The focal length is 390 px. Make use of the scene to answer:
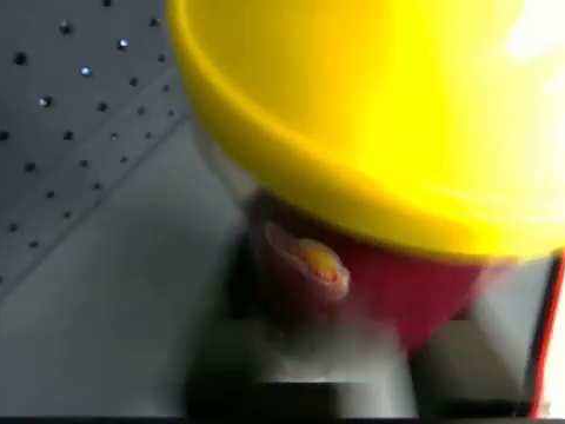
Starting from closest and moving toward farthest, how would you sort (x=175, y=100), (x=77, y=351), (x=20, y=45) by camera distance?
1. (x=20, y=45)
2. (x=77, y=351)
3. (x=175, y=100)

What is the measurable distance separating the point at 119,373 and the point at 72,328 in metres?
0.039

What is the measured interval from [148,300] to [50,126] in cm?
10.8

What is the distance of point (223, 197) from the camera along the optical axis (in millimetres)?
267

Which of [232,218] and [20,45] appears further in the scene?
[232,218]

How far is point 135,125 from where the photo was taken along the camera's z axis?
0.830 feet

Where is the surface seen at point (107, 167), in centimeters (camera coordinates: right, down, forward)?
(-11.0, -2.8, 24.9)

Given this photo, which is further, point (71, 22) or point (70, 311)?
point (70, 311)

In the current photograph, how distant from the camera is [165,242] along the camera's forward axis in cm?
24.9

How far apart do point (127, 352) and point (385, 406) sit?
14.6 cm

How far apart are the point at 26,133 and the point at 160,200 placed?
8.9 centimetres

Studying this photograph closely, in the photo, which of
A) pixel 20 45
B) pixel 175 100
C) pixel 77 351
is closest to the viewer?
pixel 20 45

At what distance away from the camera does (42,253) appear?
235 millimetres

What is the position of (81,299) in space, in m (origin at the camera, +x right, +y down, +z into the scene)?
(-0.117, 0.052, 0.229)

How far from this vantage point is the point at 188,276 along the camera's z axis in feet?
0.788

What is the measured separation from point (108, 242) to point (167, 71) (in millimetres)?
116

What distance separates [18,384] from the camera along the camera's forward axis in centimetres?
20.6

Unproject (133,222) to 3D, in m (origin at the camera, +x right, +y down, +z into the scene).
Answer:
(-0.097, 0.007, 0.255)

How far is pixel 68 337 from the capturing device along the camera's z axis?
21.9 centimetres

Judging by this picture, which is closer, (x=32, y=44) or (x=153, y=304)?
(x=32, y=44)

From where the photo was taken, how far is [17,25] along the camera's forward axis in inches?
6.33

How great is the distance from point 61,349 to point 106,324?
0.025 m

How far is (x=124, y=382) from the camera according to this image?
0.688 ft
